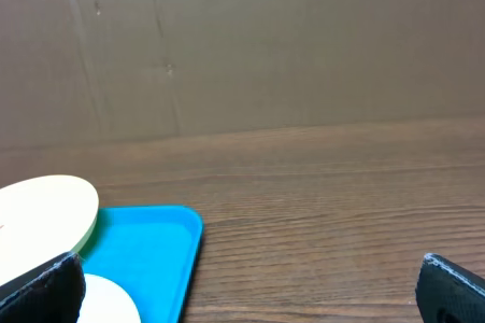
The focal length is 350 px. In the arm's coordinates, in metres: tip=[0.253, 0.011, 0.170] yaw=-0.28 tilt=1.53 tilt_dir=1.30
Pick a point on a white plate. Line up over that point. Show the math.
White plate: at (28, 224)
Where the gripper would land: below the image
Gap right in the image ~ -0.286 m
Gap up in the image ~ 0.256 m
Image right, in the arm's axes = (cos(yaw), sin(yaw)) = (cos(-0.28), sin(-0.28)) = (0.961, -0.276)
Image up, in the arm's axes = (-sin(yaw), cos(yaw)) = (0.276, 0.961)
Move = gap right * image right + gap up * image up = -0.286 * (0.961, -0.276) + 0.256 * (0.276, 0.961) = (-0.204, 0.325) m
New position = tip + move = (0.253, 0.011) + (-0.204, 0.325) = (0.049, 0.336) m
Length of the move = sqrt((-0.204)**2 + 0.325**2) = 0.384 m
Lined up already (within 0.02 m)? 0.384 >= 0.02, so no
